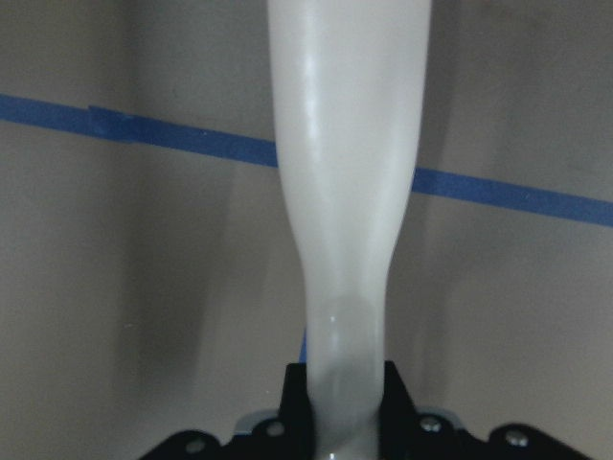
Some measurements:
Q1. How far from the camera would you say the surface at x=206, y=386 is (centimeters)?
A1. 20.8 cm

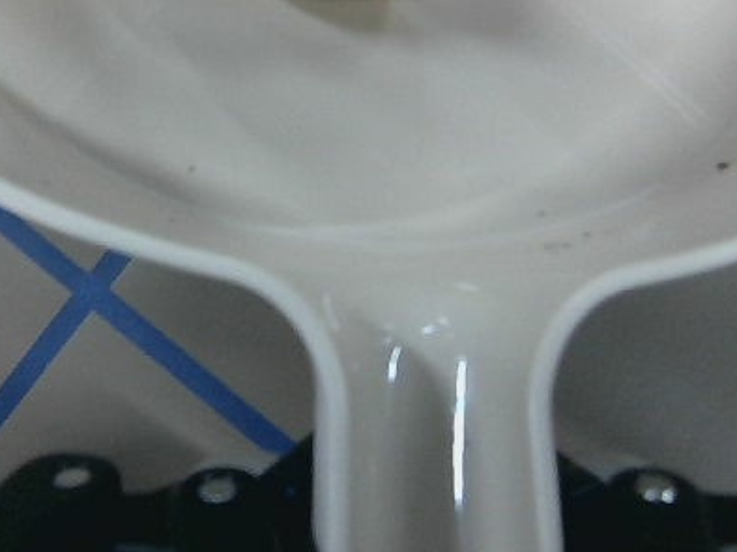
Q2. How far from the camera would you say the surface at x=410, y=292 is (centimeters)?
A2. 13.5 cm

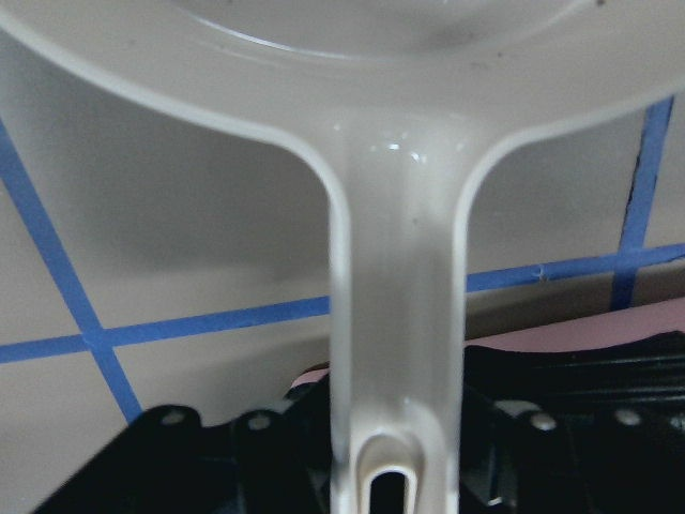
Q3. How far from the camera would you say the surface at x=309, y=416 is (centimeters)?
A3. 11.2 cm

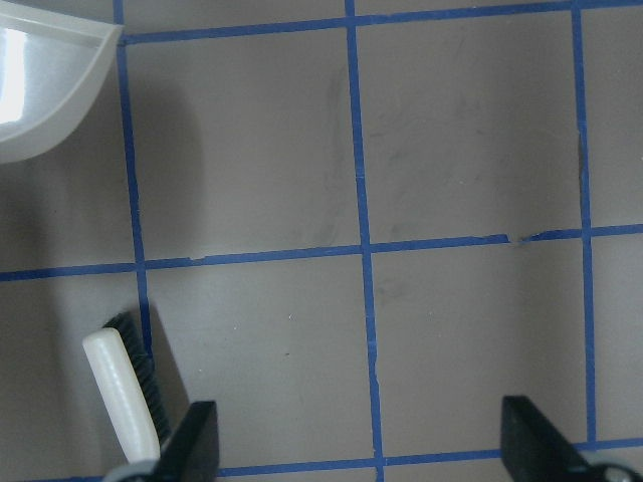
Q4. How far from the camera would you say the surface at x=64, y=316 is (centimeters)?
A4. 50.6 cm

